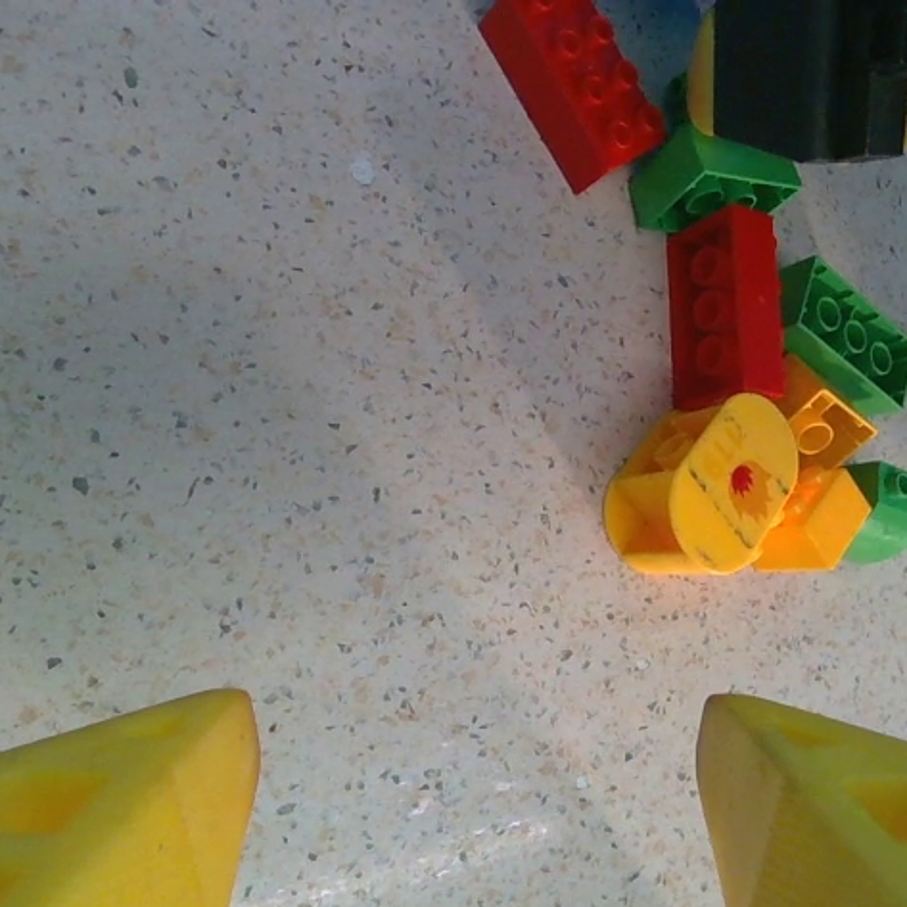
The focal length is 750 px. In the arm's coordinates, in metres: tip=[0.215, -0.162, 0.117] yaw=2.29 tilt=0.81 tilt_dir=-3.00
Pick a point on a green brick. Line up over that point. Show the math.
Green brick: pixel (902, 499)
Where the gripper would land: (264, 663)
Error right in the image ~ 0.218 m
Error up in the image ~ 0.052 m
Image right, in the arm's axes = (cos(yaw), sin(yaw)) = (cos(2.29), sin(2.29)) = (-0.659, 0.752)
Image up, in the arm's axes = (-sin(yaw), cos(yaw)) = (-0.752, -0.659)
Move = error right * image right + error up * image up = 0.218 * (-0.659, 0.752) + 0.052 * (-0.752, -0.659) = (-0.183, 0.130) m
Target = tip + move = (0.215, -0.162) + (-0.183, 0.130) = (0.032, -0.032) m
Length of the move = sqrt((-0.183)**2 + 0.130**2) = 0.224 m
Lined up before moving (within 0.02 m)? 0.224 >= 0.02, so no
